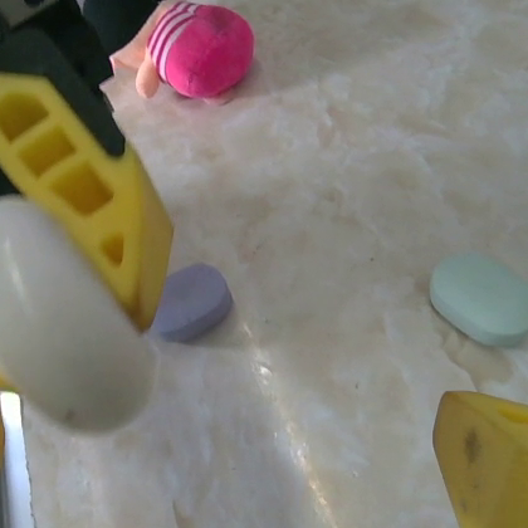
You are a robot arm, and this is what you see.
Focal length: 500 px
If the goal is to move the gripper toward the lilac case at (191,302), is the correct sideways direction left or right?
left

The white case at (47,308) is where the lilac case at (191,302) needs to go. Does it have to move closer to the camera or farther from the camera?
closer

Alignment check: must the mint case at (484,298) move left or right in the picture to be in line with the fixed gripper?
left

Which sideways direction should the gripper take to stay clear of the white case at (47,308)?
right

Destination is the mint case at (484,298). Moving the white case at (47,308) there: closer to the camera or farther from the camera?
farther

